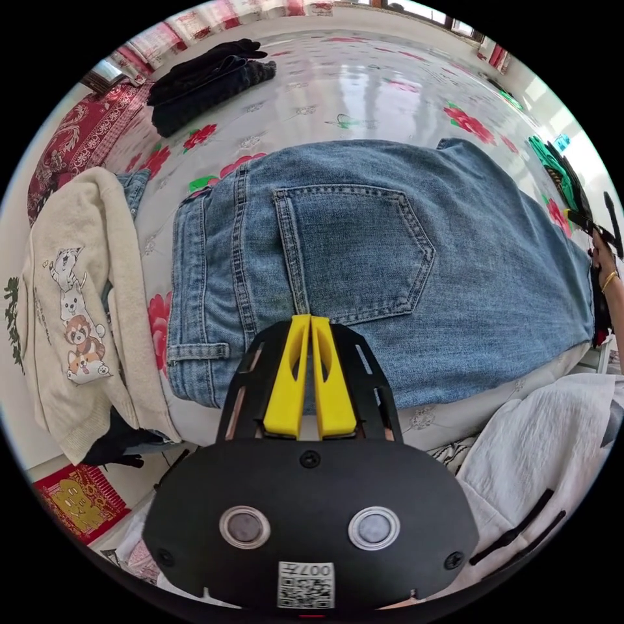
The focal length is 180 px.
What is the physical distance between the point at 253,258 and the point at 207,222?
73 mm

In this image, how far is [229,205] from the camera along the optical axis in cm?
14.5

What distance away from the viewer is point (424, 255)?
0.15m

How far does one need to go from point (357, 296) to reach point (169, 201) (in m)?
0.34

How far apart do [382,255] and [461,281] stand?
91 millimetres

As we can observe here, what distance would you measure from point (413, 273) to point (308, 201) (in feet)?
0.37

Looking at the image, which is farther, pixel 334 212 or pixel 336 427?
pixel 334 212

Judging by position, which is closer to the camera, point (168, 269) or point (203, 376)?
point (203, 376)

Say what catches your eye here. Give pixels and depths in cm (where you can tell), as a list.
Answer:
- red patterned cloth (71,137)
- flowered bed cover (363,85)
- light blue jeans (389,260): 15.3 cm

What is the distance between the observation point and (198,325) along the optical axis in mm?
141

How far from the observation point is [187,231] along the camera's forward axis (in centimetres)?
14.9

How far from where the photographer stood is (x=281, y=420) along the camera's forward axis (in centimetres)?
6.2

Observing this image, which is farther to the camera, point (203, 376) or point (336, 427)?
point (203, 376)

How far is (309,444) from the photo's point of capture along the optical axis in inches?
1.96

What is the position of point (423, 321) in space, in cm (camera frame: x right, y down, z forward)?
(10.4, 0.4, 15.4)

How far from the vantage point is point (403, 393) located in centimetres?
14.3

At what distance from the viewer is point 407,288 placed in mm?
154

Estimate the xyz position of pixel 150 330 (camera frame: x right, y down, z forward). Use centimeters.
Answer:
(-24.5, 2.0, 20.9)
